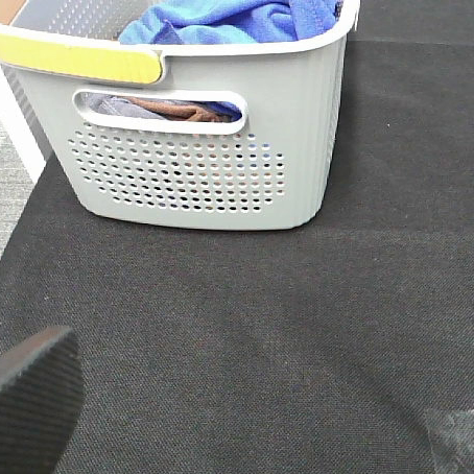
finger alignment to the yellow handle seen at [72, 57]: 133 mm to the left; 56 mm up
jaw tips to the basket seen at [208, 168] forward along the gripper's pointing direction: 293 mm
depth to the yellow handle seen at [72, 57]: 330 mm
